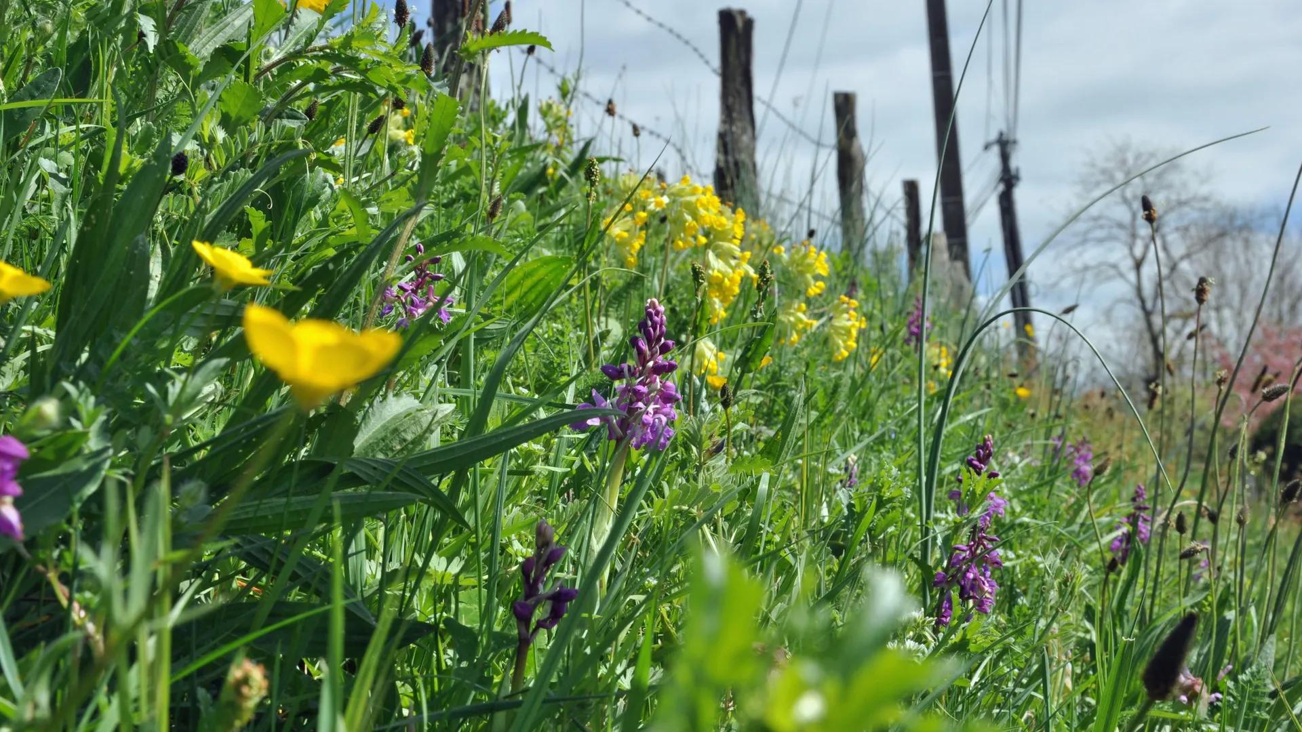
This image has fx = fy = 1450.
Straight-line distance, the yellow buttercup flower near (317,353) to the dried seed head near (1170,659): 20.3cm.
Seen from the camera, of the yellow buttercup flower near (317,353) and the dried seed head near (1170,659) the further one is the dried seed head.
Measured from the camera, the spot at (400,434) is 41.3cm away.
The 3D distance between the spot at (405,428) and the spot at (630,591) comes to 8.1cm.
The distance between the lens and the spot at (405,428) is 41.2cm.
